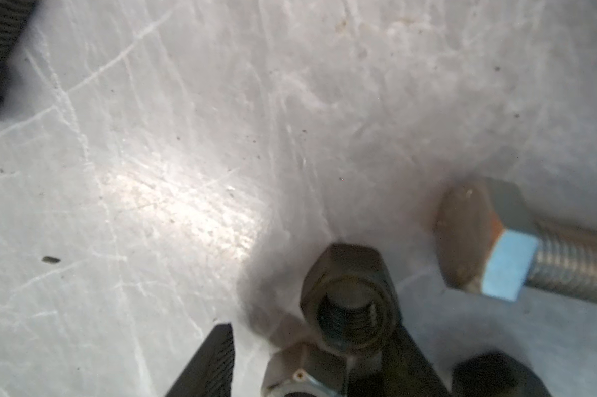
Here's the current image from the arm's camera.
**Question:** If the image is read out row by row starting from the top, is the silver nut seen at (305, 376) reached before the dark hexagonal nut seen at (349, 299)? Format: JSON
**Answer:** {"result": "no"}

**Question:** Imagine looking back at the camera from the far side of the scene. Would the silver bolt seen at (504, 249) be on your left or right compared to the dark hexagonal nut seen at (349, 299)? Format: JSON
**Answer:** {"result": "left"}

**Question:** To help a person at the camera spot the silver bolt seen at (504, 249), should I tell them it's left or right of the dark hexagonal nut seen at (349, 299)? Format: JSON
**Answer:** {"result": "right"}

